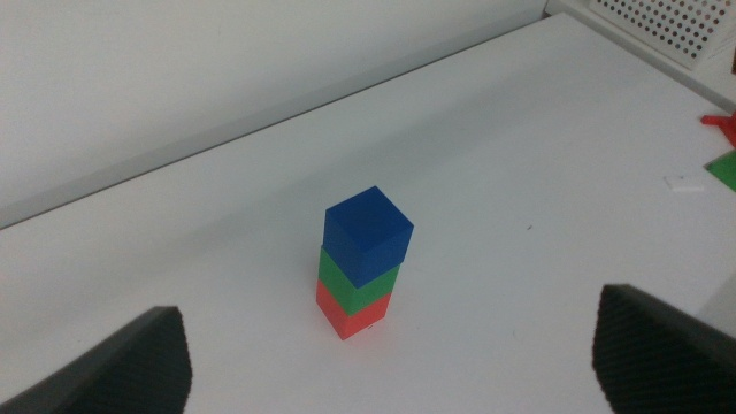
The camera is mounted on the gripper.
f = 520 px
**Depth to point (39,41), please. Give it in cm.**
Depth: 48.1 cm.

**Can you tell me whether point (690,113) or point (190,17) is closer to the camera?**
That would be point (190,17).

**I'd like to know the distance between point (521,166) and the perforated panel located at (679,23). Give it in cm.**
Estimated: 44.1 cm.

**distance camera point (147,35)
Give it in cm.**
Somewhere near 54.2 cm.

